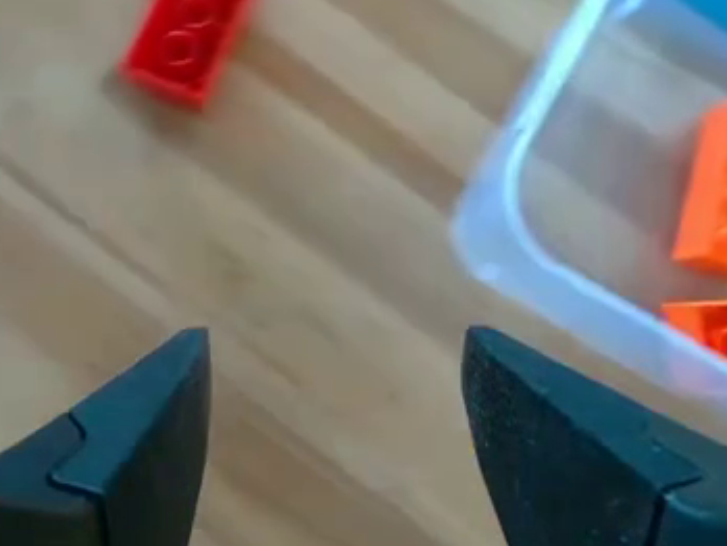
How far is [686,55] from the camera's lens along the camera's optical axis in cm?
29.6

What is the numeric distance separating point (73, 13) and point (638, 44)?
236mm

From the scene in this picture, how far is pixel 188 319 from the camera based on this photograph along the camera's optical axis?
0.253 meters

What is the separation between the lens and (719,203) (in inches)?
10.62

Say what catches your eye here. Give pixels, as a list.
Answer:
- clear tray (582,176)

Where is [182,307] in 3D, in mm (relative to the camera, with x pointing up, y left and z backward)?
(-13, 70, -253)

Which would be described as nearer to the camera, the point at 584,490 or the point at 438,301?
the point at 584,490

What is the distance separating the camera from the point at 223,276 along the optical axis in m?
0.257

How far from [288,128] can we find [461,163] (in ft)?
0.237

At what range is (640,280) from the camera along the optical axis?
11.48 inches

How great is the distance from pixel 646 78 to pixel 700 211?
0.207 ft

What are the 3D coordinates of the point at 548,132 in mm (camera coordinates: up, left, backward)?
(59, -76, -290)

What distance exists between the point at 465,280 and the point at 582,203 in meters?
0.060

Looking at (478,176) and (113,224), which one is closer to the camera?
(113,224)

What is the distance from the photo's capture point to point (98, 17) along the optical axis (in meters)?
0.256

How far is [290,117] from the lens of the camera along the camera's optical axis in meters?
0.268

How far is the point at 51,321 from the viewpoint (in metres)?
0.242

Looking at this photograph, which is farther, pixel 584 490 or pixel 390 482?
pixel 390 482
